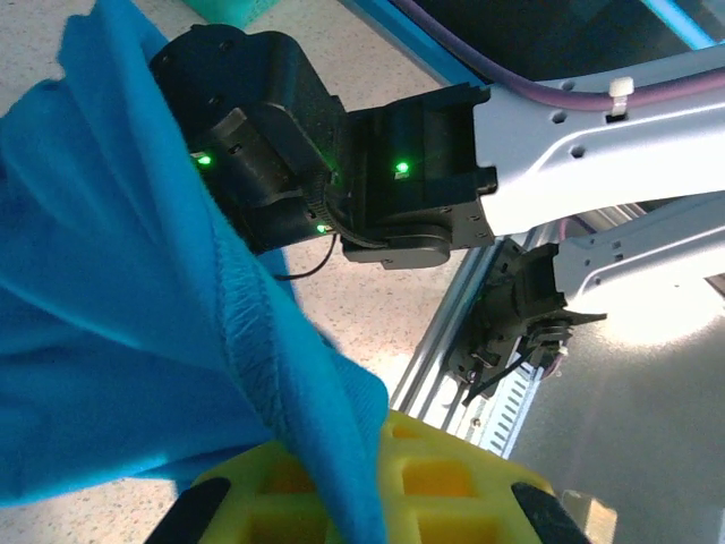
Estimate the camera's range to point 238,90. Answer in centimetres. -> 16.3 centimetres
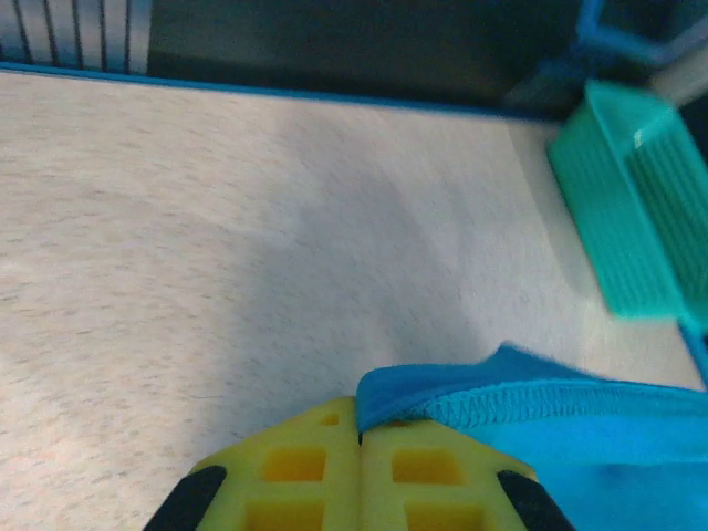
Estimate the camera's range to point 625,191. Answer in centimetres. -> 54.5 centimetres
